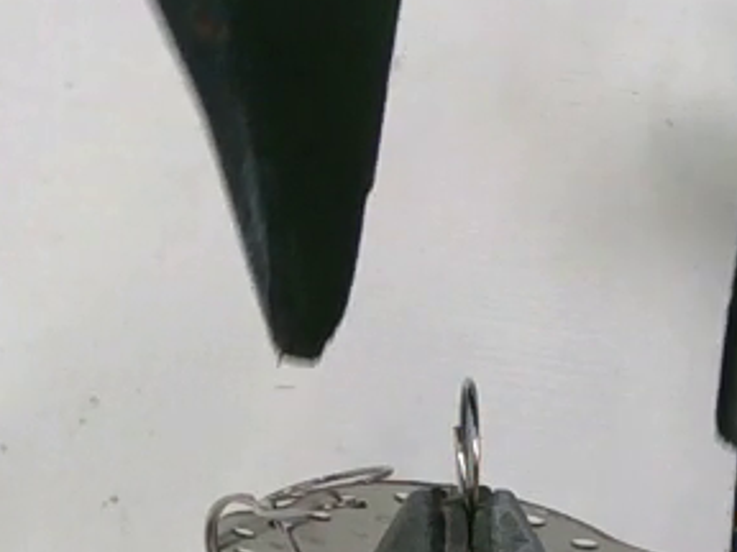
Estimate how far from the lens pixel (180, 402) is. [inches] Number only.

16

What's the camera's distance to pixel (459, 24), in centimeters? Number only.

54

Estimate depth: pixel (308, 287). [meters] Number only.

0.16

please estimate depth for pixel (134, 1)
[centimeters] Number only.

55

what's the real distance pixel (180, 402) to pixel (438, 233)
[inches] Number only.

5

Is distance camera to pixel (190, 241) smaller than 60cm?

yes

